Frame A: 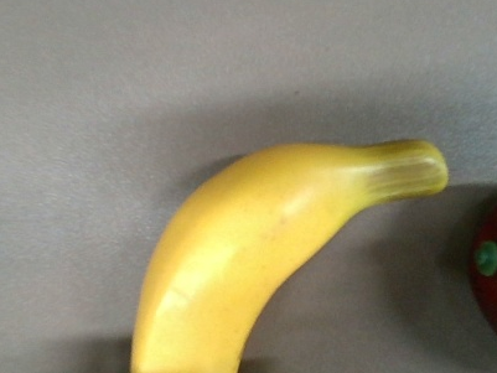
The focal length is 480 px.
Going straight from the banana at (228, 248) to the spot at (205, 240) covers 0.7 cm.
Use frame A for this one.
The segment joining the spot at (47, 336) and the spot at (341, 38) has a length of 14.5 cm.
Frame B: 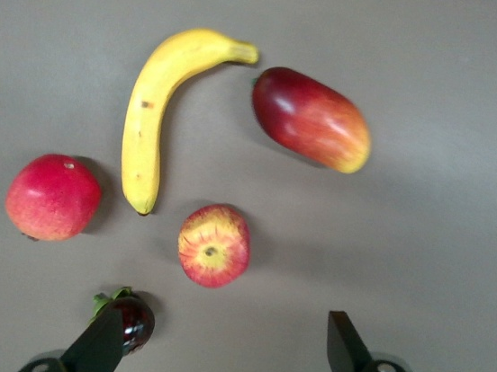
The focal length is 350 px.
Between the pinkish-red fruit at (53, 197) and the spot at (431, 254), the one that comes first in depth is the pinkish-red fruit at (53, 197).
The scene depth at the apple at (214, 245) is 30.4 cm.
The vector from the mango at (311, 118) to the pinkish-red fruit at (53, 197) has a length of 22.9 cm.
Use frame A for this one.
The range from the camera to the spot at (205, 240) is 13.2 cm.
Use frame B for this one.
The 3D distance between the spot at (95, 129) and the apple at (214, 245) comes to 17.1 cm.
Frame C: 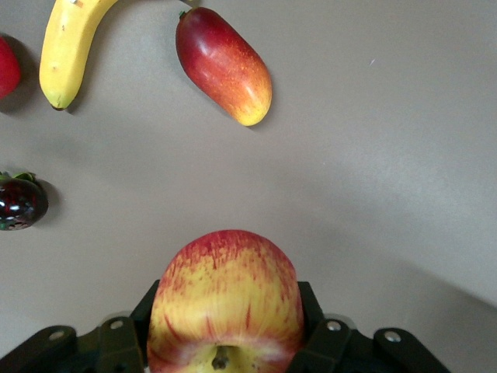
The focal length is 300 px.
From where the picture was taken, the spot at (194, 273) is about 11.8 cm away.
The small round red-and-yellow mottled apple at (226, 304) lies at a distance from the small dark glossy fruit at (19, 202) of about 31.8 cm.
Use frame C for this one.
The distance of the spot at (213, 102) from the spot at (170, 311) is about 26.9 cm.
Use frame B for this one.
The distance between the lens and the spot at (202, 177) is 35.9 cm.
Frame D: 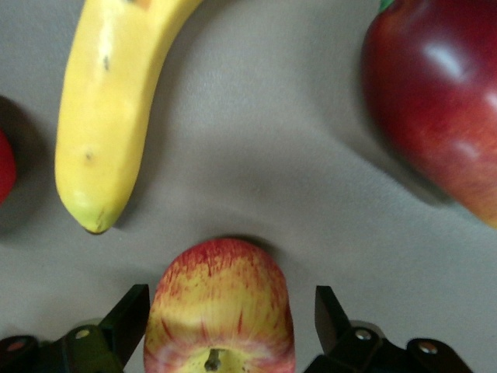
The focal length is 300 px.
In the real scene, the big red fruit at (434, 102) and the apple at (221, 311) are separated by 10.9 cm, point to point.
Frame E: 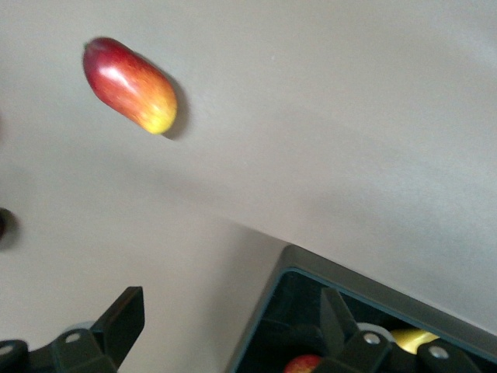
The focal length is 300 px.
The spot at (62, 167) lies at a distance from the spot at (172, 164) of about 14.9 cm.
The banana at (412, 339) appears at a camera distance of 33.1 cm.
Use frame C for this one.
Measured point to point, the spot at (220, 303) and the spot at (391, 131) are 31.7 cm apart.
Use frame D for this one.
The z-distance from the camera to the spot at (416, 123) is 11.5 cm.
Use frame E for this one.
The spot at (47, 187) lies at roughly 39.1 cm from the camera.
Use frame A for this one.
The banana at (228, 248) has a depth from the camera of 13.2 cm.
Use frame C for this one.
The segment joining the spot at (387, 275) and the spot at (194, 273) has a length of 35.4 cm.
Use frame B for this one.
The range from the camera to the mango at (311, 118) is 29.3 cm.
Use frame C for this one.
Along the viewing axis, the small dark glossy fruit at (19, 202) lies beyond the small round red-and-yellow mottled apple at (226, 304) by 21.0 cm.
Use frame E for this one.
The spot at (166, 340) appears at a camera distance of 39.8 cm.
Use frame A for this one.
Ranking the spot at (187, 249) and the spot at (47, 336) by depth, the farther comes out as the spot at (47, 336).
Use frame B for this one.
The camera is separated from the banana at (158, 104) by 31.3 cm.
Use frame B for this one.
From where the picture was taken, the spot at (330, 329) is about 14.5 cm away.
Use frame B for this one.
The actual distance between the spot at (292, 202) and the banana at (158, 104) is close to 16.2 cm.
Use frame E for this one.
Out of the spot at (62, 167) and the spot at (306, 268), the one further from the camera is the spot at (62, 167).
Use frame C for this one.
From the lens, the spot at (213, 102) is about 33.8 cm away.
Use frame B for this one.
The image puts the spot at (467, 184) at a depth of 35.8 cm.
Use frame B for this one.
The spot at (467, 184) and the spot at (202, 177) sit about 27.3 cm from each other.
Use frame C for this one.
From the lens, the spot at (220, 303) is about 10.8 cm away.
